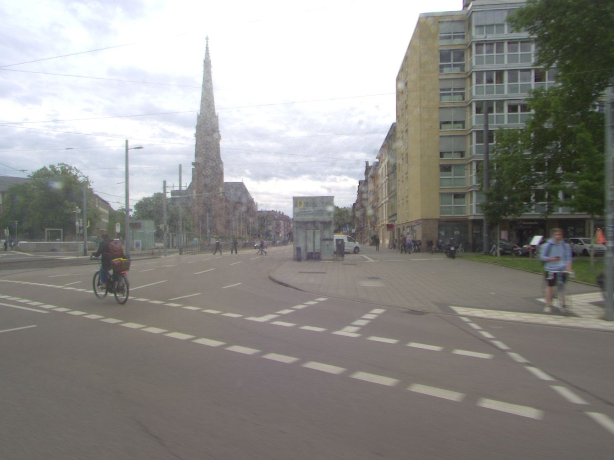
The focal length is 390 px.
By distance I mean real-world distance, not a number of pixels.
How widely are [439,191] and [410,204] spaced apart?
5.83 m

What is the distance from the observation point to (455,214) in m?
39.2

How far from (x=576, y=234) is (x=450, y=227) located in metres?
11.7

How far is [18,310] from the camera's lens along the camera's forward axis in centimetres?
844

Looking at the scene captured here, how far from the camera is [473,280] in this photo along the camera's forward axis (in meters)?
14.5

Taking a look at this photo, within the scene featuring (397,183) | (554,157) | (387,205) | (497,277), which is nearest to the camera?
(497,277)

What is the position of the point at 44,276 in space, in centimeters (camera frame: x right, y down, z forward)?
(-1112, 190, 1636)

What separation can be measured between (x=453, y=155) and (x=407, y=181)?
29.0ft

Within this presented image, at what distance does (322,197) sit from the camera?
27170 millimetres

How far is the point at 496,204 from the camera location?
1006 inches

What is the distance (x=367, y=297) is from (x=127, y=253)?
6458mm

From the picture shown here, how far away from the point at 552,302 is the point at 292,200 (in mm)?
20000

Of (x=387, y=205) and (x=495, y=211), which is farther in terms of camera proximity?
(x=387, y=205)

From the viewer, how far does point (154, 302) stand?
31.6ft

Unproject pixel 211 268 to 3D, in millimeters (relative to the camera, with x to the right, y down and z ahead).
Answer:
(-5098, 1986, 20827)

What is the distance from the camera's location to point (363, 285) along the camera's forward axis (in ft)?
45.1

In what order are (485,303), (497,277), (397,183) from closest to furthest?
1. (485,303)
2. (497,277)
3. (397,183)

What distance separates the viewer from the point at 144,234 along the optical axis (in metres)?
55.1

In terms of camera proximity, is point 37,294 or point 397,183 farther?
point 397,183

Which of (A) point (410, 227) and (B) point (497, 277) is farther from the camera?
(A) point (410, 227)

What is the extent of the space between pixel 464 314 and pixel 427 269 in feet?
34.4

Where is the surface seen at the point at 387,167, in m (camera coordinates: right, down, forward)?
(13.41, -9.99, 66.02)

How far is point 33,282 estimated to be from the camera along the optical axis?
46.2 feet
